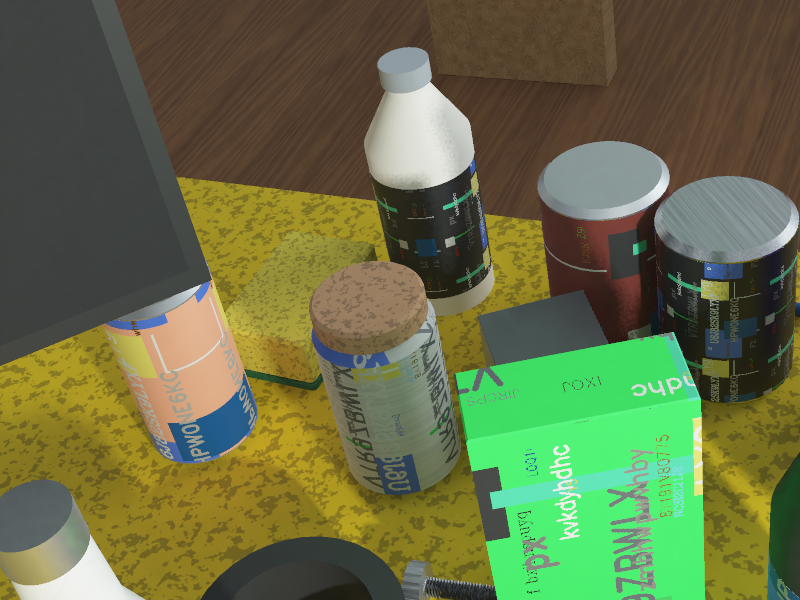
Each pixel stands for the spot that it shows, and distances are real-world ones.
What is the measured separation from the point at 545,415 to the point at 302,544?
0.198 meters

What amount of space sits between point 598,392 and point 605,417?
12 mm

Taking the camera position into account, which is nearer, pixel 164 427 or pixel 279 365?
pixel 164 427

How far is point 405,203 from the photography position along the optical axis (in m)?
0.735

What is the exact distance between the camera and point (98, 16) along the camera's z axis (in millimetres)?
513

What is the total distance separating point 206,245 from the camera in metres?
0.895

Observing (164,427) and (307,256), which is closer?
(164,427)

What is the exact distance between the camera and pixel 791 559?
448mm

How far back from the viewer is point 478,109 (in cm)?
231.7

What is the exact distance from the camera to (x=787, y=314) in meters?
0.658

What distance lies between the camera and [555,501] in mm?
475

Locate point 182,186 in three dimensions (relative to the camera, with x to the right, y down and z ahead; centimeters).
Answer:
(-17.1, -8.9, 96.2)

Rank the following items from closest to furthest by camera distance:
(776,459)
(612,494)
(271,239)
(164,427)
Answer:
(612,494) < (776,459) < (164,427) < (271,239)

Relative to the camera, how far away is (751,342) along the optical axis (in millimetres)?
655

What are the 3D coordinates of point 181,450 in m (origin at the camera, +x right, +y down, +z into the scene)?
(-0.127, 0.088, 0.714)

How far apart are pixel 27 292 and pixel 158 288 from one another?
0.062m

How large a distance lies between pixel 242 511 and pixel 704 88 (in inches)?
68.96
